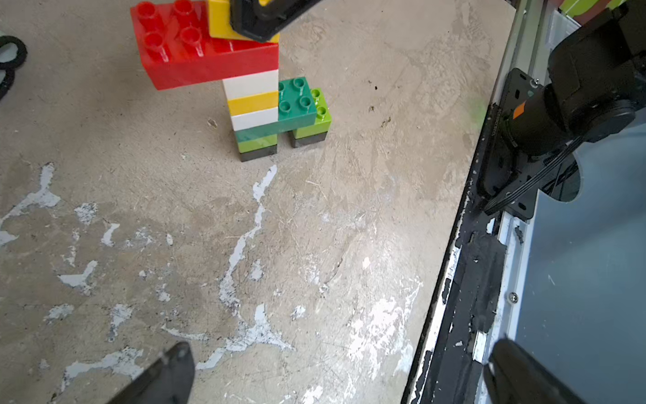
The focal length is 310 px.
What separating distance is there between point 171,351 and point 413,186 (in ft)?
0.88

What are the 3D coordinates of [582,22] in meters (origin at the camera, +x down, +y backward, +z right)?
(-0.290, -0.478, 0.449)

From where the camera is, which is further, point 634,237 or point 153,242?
point 634,237

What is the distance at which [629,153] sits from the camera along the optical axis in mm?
421

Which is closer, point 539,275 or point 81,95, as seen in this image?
point 81,95

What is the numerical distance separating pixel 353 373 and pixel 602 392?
0.891ft

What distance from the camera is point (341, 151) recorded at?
1.002 feet

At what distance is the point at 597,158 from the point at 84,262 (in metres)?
0.58

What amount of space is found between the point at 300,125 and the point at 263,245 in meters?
0.10

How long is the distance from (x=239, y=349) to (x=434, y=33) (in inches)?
15.91

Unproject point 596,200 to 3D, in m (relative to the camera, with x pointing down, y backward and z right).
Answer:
(-0.002, -0.375, 0.362)

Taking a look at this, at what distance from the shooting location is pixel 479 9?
42.6 centimetres

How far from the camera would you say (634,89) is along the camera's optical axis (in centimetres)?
22.4

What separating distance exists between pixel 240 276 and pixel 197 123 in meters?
0.13

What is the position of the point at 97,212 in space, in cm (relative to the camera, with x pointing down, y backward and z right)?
(0.6, -24.2, -16.5)

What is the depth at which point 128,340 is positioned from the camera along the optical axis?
8.90 inches

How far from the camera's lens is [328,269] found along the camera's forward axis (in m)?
0.27

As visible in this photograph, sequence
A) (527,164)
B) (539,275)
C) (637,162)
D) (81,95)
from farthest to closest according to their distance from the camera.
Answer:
(637,162)
(527,164)
(539,275)
(81,95)

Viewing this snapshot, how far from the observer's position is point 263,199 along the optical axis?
27.3 cm

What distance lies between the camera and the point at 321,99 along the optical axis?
10.60 inches

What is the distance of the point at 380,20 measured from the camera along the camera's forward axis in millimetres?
368

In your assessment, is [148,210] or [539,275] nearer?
[148,210]

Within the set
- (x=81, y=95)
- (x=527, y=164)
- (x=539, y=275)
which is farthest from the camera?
(x=527, y=164)
